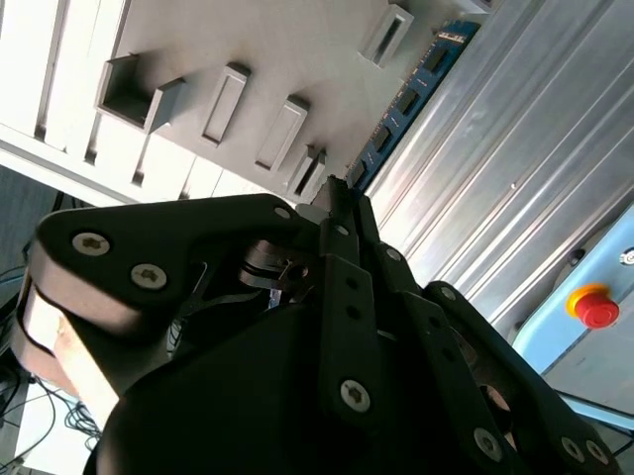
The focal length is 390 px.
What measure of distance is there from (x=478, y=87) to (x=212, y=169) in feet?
0.69

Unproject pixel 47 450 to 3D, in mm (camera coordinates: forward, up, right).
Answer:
(1715, -957, -1187)

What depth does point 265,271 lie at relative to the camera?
117 millimetres

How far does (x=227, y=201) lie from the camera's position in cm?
11.0

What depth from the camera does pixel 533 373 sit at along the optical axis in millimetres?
103

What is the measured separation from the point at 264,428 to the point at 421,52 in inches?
10.55

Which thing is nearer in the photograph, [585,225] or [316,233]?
[316,233]

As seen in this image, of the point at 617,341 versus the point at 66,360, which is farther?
the point at 617,341

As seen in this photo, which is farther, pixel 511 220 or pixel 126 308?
pixel 511 220

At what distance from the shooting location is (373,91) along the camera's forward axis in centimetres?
28.0

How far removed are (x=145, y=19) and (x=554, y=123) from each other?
0.30 metres

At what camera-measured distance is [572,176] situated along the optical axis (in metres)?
0.32

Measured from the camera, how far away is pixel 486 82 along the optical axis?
0.28 metres

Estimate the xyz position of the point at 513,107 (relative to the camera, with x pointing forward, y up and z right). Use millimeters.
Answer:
(289, 94, 147)

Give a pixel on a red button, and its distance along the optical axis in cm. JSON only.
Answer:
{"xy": [597, 304], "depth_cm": 31.0}

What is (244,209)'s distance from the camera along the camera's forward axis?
0.11m

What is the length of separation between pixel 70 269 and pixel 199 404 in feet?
0.11

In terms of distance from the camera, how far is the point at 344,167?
309 mm

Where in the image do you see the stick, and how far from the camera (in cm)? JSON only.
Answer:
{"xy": [411, 95], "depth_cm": 15.3}
